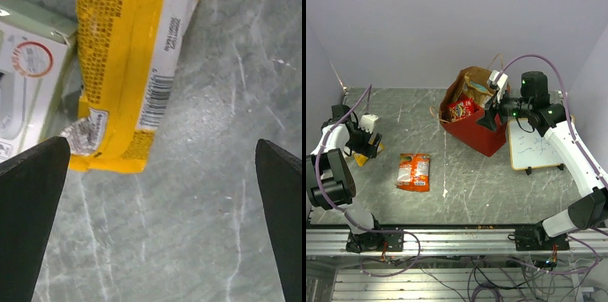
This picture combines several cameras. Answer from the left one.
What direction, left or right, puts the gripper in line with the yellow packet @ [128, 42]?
left
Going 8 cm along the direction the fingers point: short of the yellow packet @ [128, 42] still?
no
